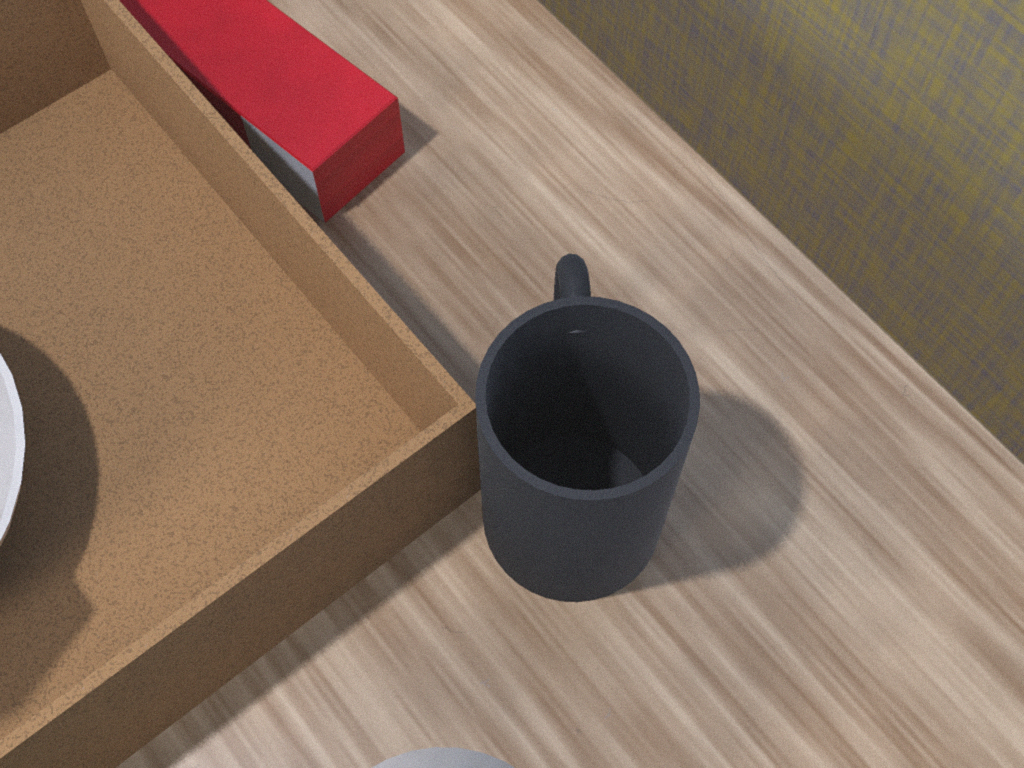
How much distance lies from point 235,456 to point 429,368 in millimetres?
106

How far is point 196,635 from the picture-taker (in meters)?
0.389

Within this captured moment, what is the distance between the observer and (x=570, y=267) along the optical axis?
16.07 inches

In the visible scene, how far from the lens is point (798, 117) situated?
0.742 meters

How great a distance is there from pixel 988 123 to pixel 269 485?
1.286 ft

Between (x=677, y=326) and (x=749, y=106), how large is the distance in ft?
1.058

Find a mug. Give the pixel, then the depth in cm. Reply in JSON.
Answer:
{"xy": [581, 430], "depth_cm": 47.2}

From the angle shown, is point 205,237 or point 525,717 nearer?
point 525,717

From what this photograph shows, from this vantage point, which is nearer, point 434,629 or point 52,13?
point 434,629

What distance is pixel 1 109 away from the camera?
1.736 ft

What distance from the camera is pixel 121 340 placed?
1.628 feet

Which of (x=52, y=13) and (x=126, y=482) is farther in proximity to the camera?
(x=52, y=13)

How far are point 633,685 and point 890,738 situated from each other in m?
0.090

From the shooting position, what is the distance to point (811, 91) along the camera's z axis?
2.352 ft

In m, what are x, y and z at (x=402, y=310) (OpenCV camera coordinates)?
(-0.044, -0.030, 0.505)

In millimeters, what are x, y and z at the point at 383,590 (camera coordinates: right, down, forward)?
(-47, 75, 456)

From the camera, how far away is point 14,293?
1.658ft

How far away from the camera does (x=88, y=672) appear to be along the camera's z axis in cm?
44.0
